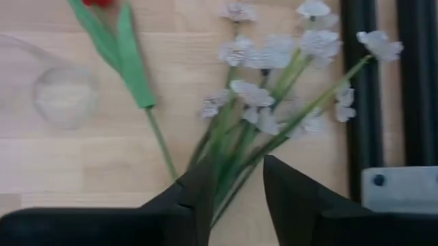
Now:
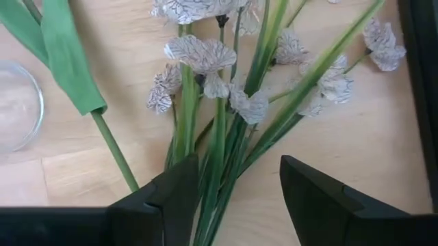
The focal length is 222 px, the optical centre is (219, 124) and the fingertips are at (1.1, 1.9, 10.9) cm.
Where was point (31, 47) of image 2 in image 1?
[111, 57]
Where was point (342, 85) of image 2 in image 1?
[314, 122]
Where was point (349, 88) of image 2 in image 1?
[318, 125]
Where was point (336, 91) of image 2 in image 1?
[311, 126]
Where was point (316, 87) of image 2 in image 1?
[300, 120]
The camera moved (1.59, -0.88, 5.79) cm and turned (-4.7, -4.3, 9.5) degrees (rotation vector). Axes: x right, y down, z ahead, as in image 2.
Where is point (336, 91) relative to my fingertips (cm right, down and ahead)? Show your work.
Match in image 1: (311, 126)
Lens distortion: small
With the camera's turn undone = (311, 126) rotated by (4.7, 4.3, -9.5) degrees = (329, 90)
Parallax in x = 329 - 336 = -7 px, too small to triangulate
Estimated depth ~ 12.3 cm
Right of the camera = (x - centre x) * depth / focal length = (336 - 219) * 12.3 / 222 = 6.5 cm
Down from the camera = (y - centre y) * depth / focal length = (91 - 124) * 12.3 / 222 = -1.8 cm
Offset = (right, down, depth) - fingertips = (6.5, -1.8, 12.3) - (1.1, 1.9, 10.9) = (5.4, -3.7, 1.4) cm
Would closing now pinch that exact spot? no
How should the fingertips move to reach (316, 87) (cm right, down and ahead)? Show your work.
Match in image 1: (300, 120)
Lens distortion: small
With the camera's turn undone = (300, 120) rotated by (4.7, 4.3, -9.5) degrees = (317, 86)
Parallax in x = 317 - 316 = 1 px, too small to triangulate
Estimated depth ~ 12.7 cm
Right of the camera = (x - centre x) * depth / focal length = (316 - 219) * 12.7 / 222 = 5.5 cm
Down from the camera = (y - centre y) * depth / focal length = (87 - 124) * 12.7 / 222 = -2.1 cm
Offset = (right, down, depth) - fingertips = (5.5, -2.1, 12.7) - (1.1, 1.9, 10.9) = (4.4, -4.0, 1.8) cm
Would closing now pinch that exact spot? no
